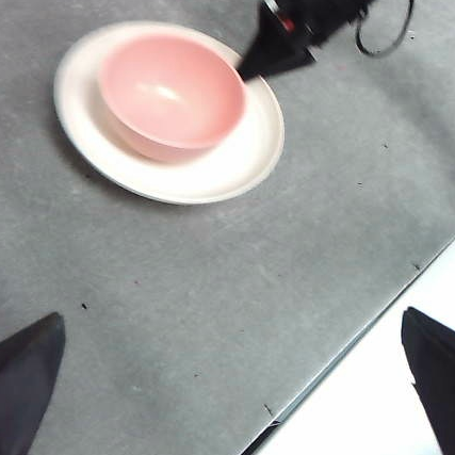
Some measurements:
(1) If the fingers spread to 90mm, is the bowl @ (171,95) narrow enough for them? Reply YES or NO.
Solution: NO
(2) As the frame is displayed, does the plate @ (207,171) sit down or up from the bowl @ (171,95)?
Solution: down
